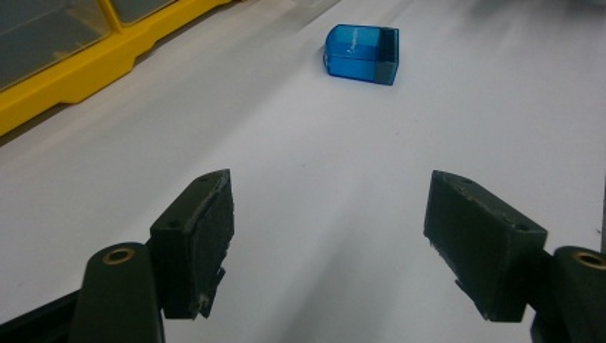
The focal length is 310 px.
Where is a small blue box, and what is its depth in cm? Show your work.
Location: (362, 46)
Edges: (324, 51), (397, 57)
Size in pixels = sqrt((397 - 324)**2 + (57 - 51)**2) = 73 px
Real size ~ 5.7 cm
Distance from the camera = focal length * real size / size in pixels = 310 * 5.7 / 73 = 24.2 cm
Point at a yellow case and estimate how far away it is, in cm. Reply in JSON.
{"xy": [79, 75], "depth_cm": 22.4}
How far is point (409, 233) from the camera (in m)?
0.18
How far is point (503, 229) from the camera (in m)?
0.07
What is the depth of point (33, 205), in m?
0.19
